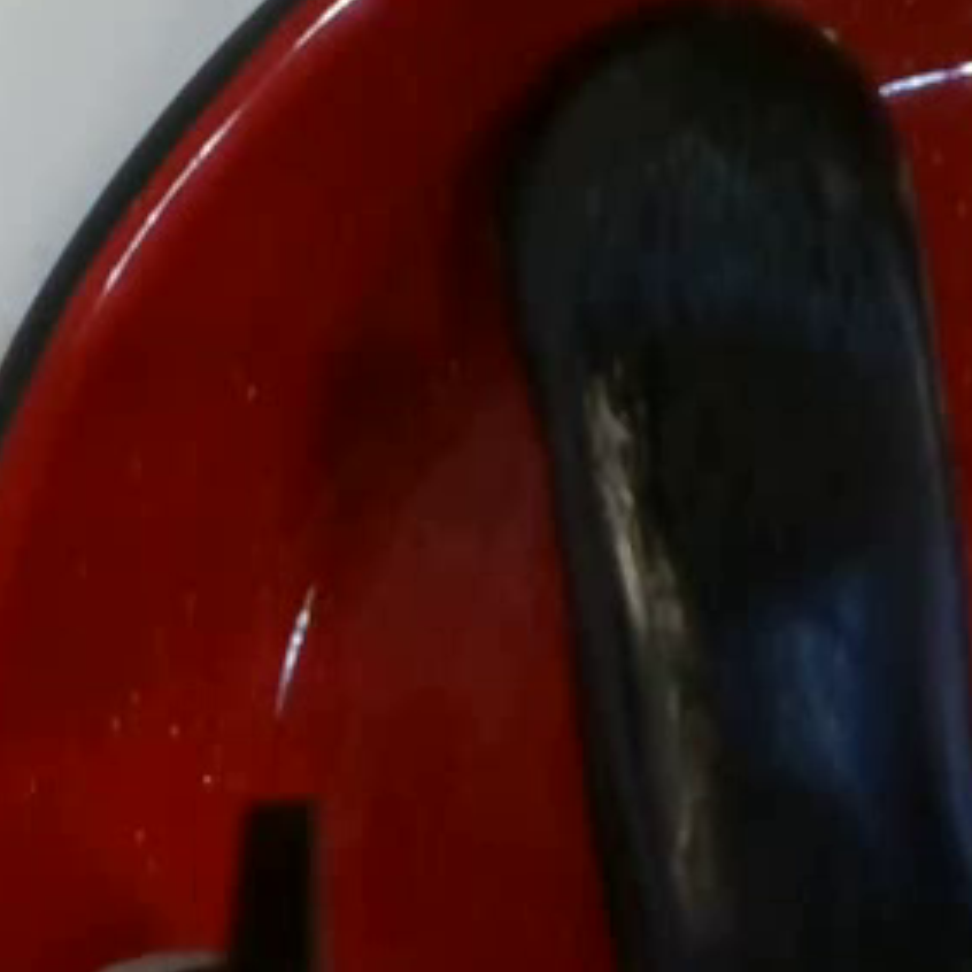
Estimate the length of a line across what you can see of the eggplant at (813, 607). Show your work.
True size ≈ 3.7 cm
Endpoints: (572, 646), (967, 583)
Apparent size = √((967 - 572)² + (646 - 583)²) = 400 px
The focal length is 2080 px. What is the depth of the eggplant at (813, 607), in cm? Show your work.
Distance = focal length · true size / apparent size = 2080 · 3.7 / 400 = 19.2 cm
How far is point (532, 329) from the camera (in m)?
0.202
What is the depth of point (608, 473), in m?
0.197
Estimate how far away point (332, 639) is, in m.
0.229
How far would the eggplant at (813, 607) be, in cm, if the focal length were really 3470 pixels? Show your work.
Distance = focal length · true size / apparent size = 3470 · 3.7 / 400 = 32.1 cm
